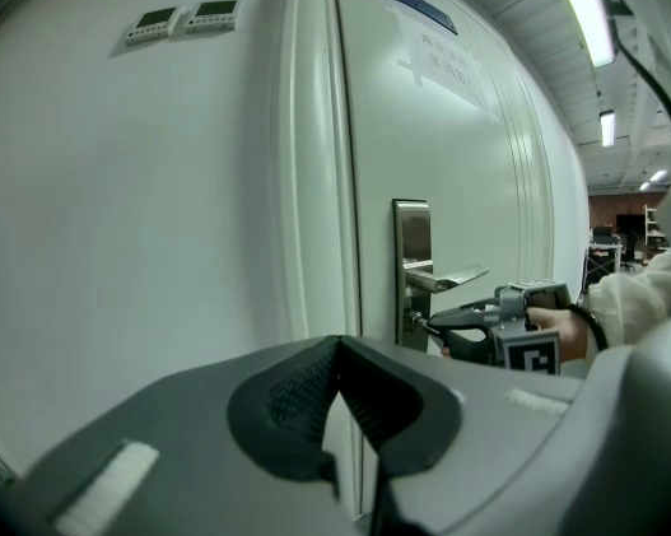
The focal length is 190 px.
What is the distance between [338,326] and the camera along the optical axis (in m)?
0.259

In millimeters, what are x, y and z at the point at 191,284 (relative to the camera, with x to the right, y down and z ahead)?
(-170, 23, 199)

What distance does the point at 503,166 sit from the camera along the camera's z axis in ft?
1.226

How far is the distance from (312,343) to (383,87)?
0.374m

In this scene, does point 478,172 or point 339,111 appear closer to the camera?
point 339,111

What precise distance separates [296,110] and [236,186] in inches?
4.67

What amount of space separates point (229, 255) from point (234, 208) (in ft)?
0.182

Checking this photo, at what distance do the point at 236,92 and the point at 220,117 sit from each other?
0.043 meters

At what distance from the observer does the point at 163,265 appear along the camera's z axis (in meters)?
0.184

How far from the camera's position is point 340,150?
22.9cm

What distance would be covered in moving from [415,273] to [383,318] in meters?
0.087

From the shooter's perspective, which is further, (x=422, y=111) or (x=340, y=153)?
(x=422, y=111)

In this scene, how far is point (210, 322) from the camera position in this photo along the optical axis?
0.212 metres

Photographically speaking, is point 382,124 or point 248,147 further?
point 382,124

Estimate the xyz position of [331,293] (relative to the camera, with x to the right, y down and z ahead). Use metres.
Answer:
(-0.005, 0.033, 0.247)

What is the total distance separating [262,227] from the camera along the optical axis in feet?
0.708

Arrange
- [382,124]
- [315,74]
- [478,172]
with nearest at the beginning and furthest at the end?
[315,74]
[382,124]
[478,172]

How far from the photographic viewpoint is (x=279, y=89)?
171 mm

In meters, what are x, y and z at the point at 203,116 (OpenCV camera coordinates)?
(-0.166, -0.182, 0.166)

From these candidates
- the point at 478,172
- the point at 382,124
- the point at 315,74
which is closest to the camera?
the point at 315,74

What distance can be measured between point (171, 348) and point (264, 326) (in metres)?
0.130

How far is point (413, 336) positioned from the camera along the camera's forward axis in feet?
1.017

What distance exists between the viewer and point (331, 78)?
0.203 metres
